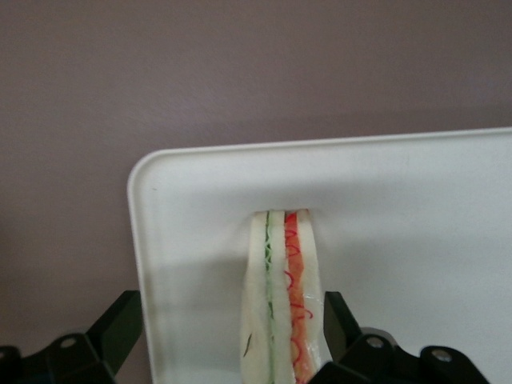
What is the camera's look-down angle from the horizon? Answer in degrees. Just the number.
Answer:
83
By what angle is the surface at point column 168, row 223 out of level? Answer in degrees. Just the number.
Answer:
1
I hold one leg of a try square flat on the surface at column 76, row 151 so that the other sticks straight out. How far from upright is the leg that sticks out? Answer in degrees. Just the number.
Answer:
0
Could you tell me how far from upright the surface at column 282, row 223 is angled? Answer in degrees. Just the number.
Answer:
41
